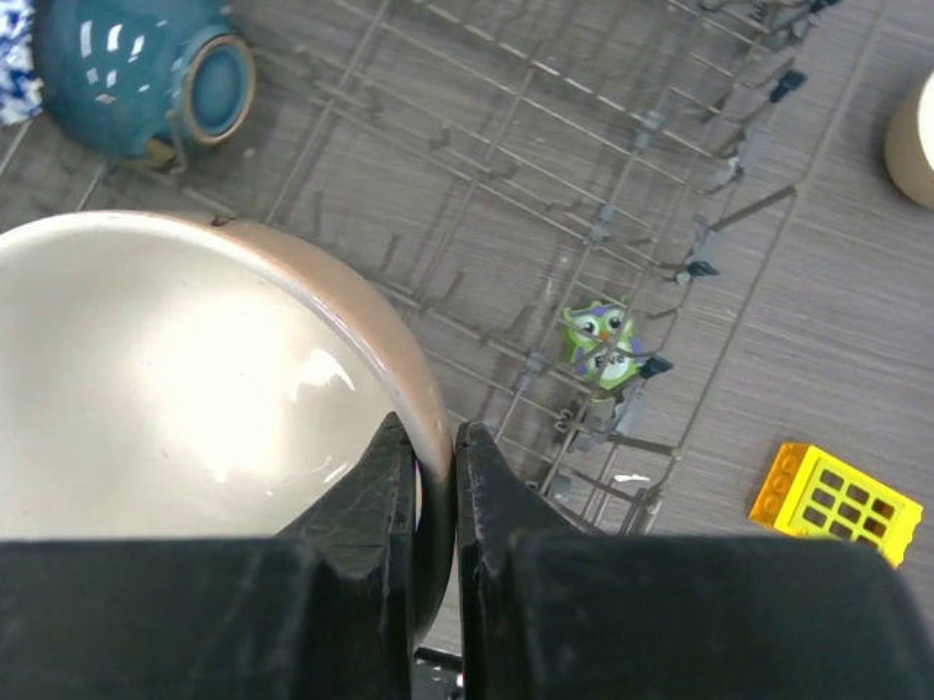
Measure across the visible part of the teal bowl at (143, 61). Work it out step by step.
Actual size ≈ 10.8 cm
Opposite edges: (44, 83), (254, 83)
Apparent size = 254 - 44 = 210 px
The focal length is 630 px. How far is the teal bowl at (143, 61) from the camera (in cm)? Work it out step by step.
Depth = focal length * actual size / apparent size = 630 * 10.8 / 210 = 32.4 cm
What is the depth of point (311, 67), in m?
0.450
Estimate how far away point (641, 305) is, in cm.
46.6
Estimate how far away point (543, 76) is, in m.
0.468
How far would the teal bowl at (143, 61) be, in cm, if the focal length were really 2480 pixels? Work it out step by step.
Depth = focal length * actual size / apparent size = 2480 * 10.8 / 210 = 127.5 cm
